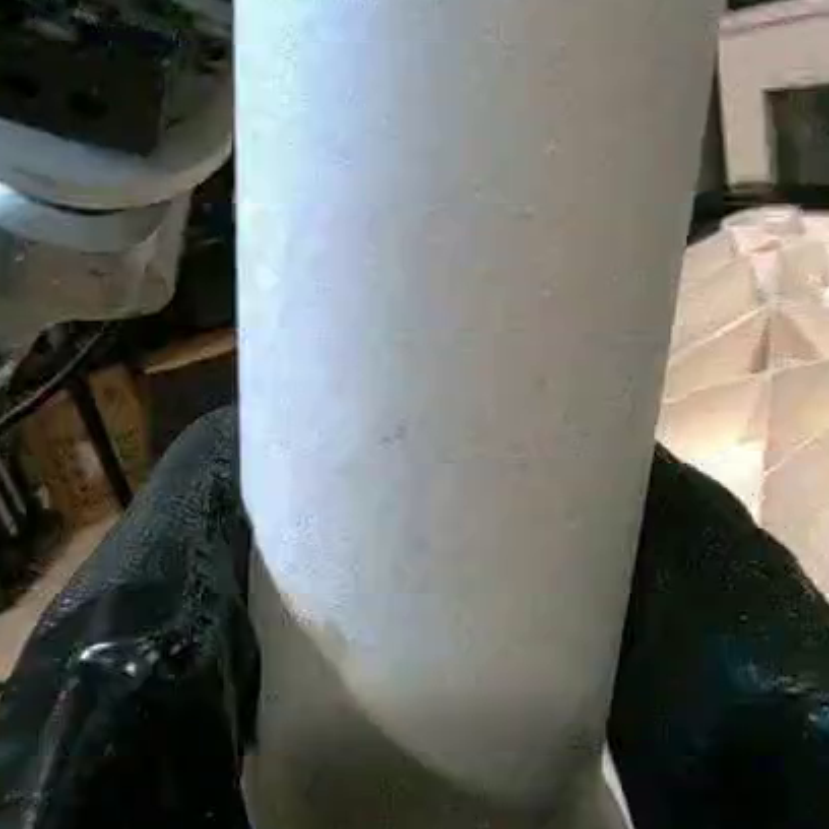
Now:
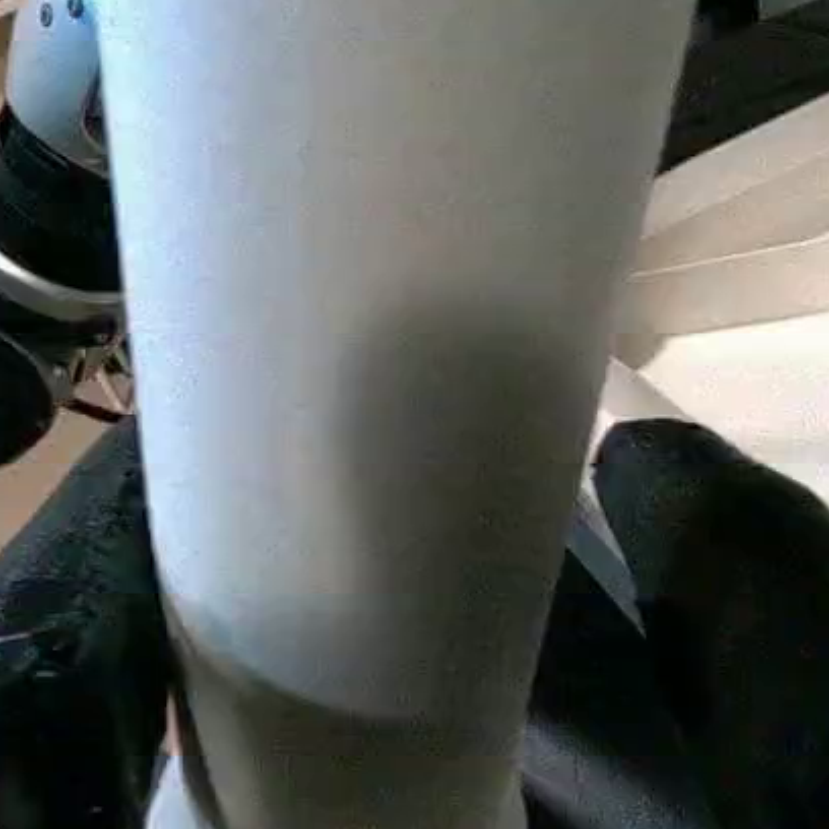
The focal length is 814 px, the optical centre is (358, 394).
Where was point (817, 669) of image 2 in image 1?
on the gripper
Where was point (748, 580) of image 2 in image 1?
on the gripper
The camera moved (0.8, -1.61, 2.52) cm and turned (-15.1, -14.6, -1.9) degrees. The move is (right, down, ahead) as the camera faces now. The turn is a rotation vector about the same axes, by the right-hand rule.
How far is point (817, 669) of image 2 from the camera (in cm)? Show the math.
Same point in image 1: it moves with the camera, so can't triangulate
Estimated depth ≈ 6.6 cm
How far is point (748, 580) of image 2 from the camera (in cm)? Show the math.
Same point in image 1: it moves with the camera, so can't triangulate
Estimated depth ≈ 7.6 cm
